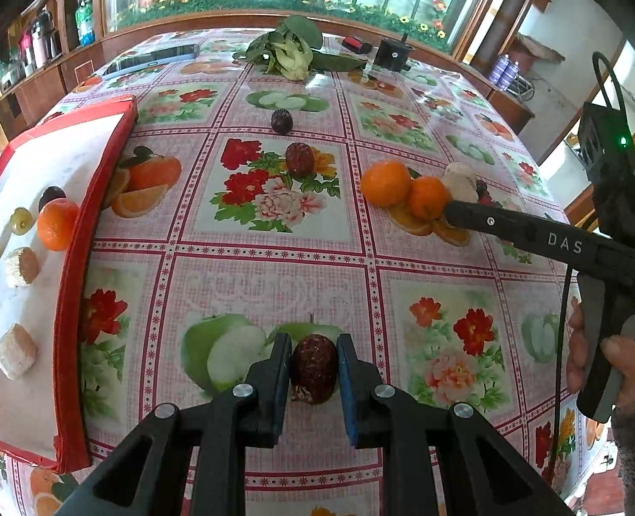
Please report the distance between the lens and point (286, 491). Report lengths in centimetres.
Somewhere near 8.6 cm.
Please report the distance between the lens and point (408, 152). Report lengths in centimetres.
Somewhere near 23.5 cm.
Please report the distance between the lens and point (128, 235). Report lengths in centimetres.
Somewhere near 13.5 cm.
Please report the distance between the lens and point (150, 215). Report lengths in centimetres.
Somewhere near 14.5 cm.
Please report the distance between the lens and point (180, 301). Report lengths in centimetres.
Somewhere near 12.4 cm.
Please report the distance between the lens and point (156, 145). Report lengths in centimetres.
Somewhere near 17.9 cm.
